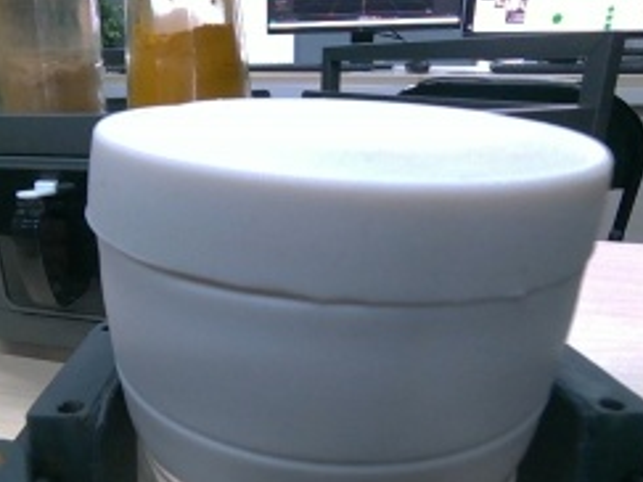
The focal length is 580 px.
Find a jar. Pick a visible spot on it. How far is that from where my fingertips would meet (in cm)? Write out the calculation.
Where the fingertips would meet: at (305, 349), depth ~ 11.2 cm
Jar: at (186, 67), depth ~ 29.3 cm
Forward = object depth - fingertip depth = 29.3 - 11.2 = 18.1 cm
Right of the fingertips ~ -4.6 cm
Down from the fingertips ~ -13.3 cm
Total distance = sqrt(forward**2 + right**2 + down**2) = sqrt(18.1**2 + (-4.6)**2 + (-13.3)**2) = 22.9 cm
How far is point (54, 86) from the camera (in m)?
0.310
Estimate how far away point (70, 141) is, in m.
0.292
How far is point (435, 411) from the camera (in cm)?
6.1
